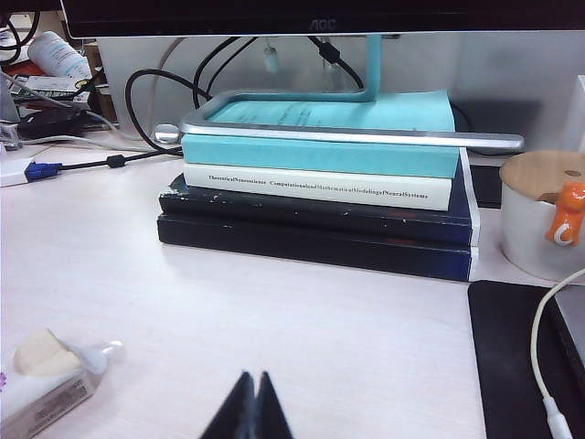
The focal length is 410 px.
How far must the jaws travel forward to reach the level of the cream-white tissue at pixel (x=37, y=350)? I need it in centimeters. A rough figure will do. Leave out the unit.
11
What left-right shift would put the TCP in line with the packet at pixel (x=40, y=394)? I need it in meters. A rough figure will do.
left 0.14
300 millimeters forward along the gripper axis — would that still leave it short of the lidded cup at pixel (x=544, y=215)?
No
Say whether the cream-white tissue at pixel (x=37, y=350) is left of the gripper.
Yes
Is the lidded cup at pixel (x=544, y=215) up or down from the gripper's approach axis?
down
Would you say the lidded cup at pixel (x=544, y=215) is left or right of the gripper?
right
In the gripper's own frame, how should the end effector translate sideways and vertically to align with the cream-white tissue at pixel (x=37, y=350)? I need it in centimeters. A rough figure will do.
left 16, then down 12
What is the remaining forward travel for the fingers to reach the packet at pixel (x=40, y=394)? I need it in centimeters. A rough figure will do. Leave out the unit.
8
